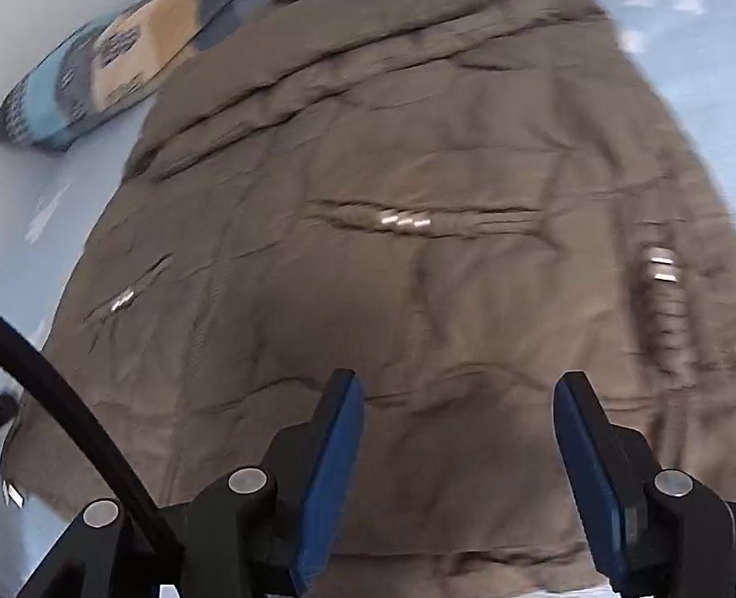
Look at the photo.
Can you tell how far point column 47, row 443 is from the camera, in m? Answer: 0.311 meters.
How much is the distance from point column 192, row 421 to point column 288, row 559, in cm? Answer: Roughly 20.9 centimeters.
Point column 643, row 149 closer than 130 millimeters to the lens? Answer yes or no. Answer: No
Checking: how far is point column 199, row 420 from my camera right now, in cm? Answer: Somewhere near 25.5 centimeters.
